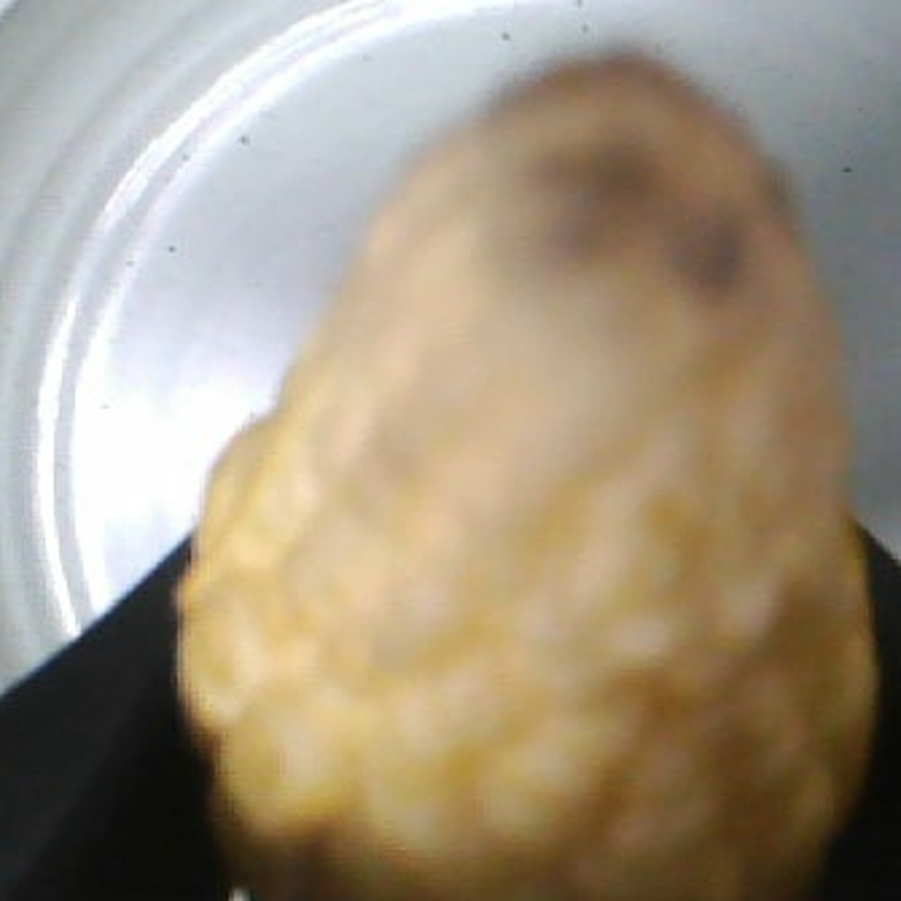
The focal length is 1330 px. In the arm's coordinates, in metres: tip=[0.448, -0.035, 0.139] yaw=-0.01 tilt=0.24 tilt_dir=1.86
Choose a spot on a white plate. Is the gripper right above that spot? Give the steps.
White plate: pixel (119, 192)
Going straight down, the gripper lands at: (539, 594)
Offset right in the image ≈ -0.065 m
Offset up in the image ≈ 0.028 m
Image right, in the arm's axes = (cos(yaw), sin(yaw)) = (cos(-0.01), sin(-0.01)) = (1.000, -0.010)
Image up, in the arm's axes = (-sin(yaw), cos(yaw)) = (0.010, 1.000)
Move = offset right × image right + offset up × image up = -0.065 × (1.000, -0.010) + 0.028 × (0.010, 1.000) = (-0.065, 0.029) m
Goal = tip + move = (0.448, -0.035) + (-0.065, 0.029) = (0.383, -0.006) m
Distance to move = √((-0.065)² + 0.029²) = 0.071 m
Lined up (within 0.02 m)? 0.071 ≥ 0.02, so no
